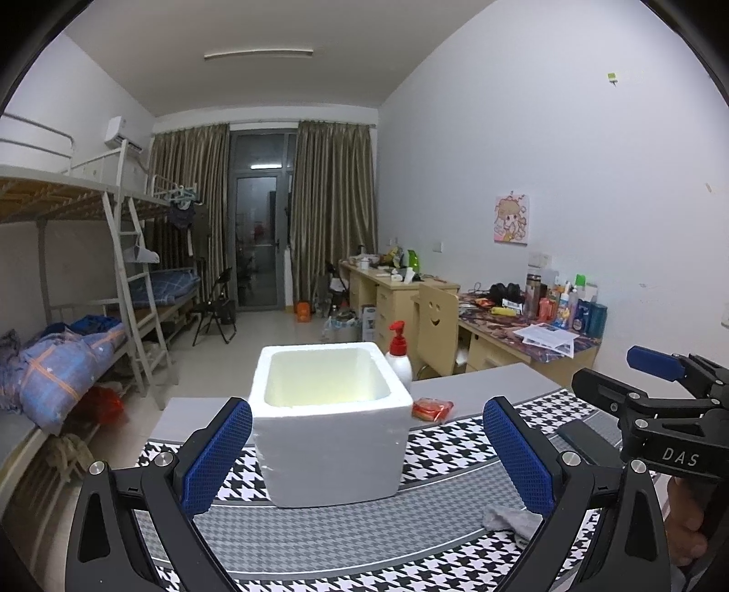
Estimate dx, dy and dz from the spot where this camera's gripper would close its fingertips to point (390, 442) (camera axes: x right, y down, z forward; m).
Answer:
(0.027, 0.103, 0.155)

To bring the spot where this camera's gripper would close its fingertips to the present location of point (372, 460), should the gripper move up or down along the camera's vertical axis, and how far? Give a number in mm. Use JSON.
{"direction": "down", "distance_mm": 127}

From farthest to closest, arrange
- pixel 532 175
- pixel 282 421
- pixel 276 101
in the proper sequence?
1. pixel 276 101
2. pixel 532 175
3. pixel 282 421

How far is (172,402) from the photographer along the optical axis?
0.475 m

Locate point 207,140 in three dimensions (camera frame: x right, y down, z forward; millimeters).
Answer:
(-2156, -2405, 2806)

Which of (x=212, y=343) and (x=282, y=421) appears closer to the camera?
(x=282, y=421)

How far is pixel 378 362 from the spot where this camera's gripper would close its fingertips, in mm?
243

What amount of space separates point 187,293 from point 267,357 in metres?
3.157

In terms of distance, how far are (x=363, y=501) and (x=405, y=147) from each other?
3.252m

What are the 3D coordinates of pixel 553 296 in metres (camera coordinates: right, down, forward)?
(0.915, -0.102, 1.150)

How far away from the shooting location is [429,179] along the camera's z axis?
235.6cm

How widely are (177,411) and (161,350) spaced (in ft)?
5.614

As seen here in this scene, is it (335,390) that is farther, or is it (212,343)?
(212,343)

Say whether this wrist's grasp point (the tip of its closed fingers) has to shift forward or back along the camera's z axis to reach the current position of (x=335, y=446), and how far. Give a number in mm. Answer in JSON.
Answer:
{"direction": "forward", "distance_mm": 140}

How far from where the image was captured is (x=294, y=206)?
3.454 m

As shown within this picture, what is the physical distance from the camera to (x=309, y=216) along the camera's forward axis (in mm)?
3540

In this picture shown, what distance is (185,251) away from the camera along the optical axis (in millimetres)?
3104

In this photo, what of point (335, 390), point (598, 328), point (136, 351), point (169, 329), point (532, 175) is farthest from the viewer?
point (169, 329)

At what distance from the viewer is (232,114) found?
2.816 metres

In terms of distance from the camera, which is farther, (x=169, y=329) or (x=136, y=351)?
(x=169, y=329)

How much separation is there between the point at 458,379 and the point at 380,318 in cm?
161.6

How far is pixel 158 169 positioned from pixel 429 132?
11.639 feet

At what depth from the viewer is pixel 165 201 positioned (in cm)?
197.5

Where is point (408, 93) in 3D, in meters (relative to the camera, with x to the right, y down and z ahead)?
(0.485, -2.614, 2.478)

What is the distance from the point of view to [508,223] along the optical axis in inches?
59.08

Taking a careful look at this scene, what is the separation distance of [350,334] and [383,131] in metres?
2.849

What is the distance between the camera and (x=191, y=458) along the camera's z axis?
65 mm
